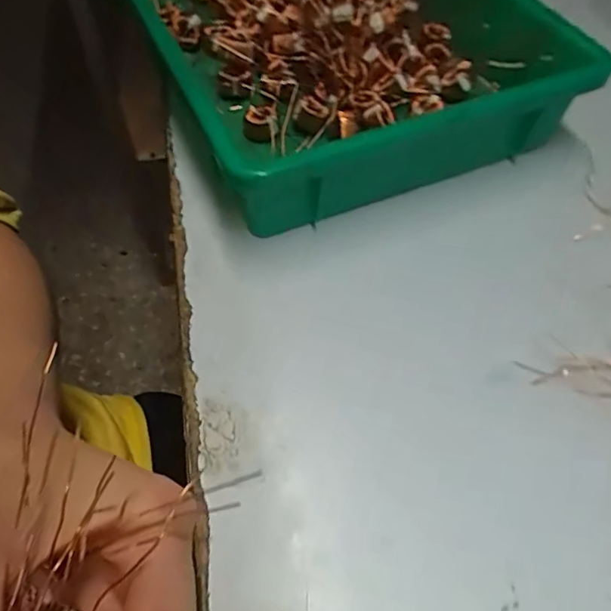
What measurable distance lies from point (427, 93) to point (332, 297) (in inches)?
6.67

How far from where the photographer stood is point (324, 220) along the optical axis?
33.2 centimetres

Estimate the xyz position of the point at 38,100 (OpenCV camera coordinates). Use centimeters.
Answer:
(-84.3, -63.8, 166.4)

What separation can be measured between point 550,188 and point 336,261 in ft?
0.492

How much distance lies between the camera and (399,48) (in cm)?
41.0

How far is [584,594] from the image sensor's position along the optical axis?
212 mm

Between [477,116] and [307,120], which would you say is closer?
[477,116]

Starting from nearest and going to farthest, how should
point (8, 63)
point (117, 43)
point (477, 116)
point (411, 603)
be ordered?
1. point (411, 603)
2. point (477, 116)
3. point (117, 43)
4. point (8, 63)

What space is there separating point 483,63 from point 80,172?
159.0cm

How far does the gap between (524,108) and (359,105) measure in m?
0.109

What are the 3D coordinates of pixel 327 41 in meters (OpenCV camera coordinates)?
(0.013, -0.171, 0.361)

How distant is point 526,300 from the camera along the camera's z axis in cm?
30.6

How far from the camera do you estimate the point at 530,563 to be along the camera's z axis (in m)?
0.218

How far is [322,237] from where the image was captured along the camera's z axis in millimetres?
331

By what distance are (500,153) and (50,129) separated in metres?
1.695

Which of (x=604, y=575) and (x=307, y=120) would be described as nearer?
(x=604, y=575)

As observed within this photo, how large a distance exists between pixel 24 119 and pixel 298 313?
175.9 cm

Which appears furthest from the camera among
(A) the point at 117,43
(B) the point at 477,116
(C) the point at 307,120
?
(A) the point at 117,43

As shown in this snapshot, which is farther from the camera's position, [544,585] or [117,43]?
[117,43]

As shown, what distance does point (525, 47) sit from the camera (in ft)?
1.148

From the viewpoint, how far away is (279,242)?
0.324m

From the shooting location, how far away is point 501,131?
1.036 ft

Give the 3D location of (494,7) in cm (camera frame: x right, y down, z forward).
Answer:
(13.7, -21.6, 41.2)
